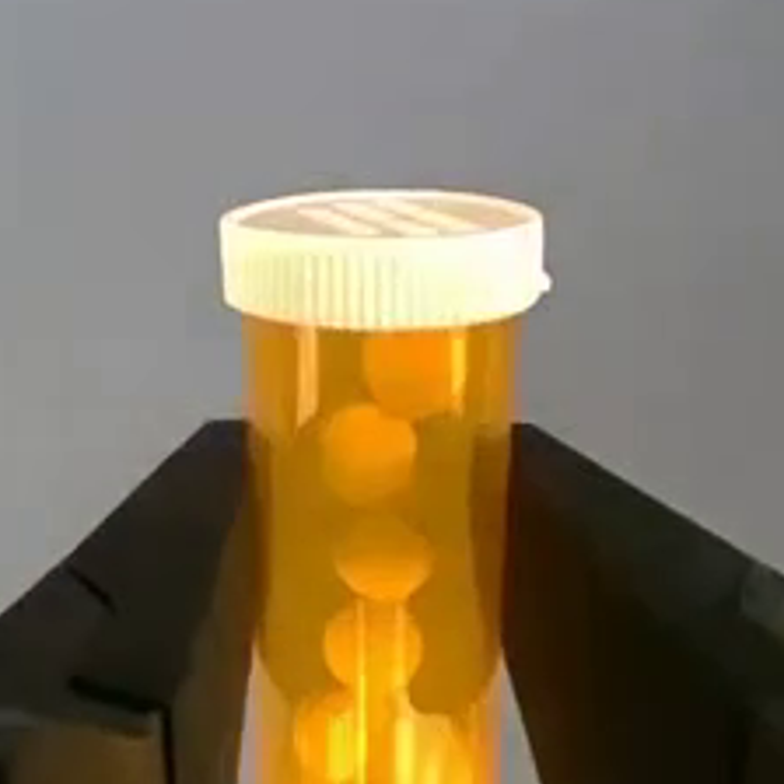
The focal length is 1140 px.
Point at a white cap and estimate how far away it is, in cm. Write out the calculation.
Location: (376, 260)
Edges: (222, 260), (544, 260)
Span in pixels = 544 − 222 = 322 px
True span ≈ 2.5 cm
Distance = focal length × true span / span in pixels = 1140 × 2.5 / 322 = 8.9 cm
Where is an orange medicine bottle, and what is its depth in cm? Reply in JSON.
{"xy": [376, 547], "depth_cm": 8.5}
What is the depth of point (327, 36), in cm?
19.8
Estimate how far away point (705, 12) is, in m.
0.20
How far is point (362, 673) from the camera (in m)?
0.09
